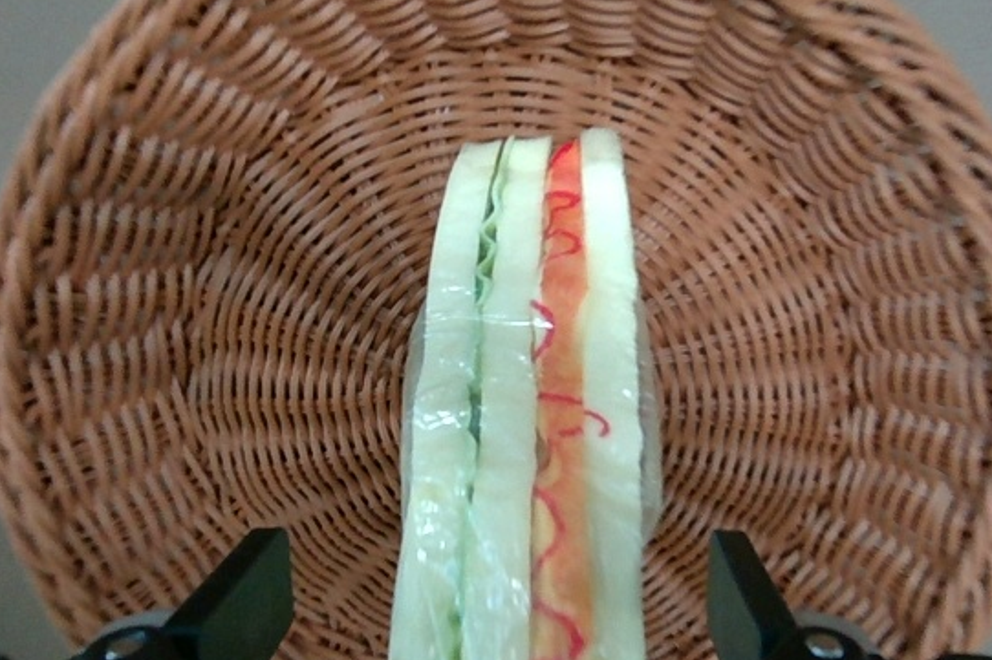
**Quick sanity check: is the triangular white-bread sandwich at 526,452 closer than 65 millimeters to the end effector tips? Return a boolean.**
true

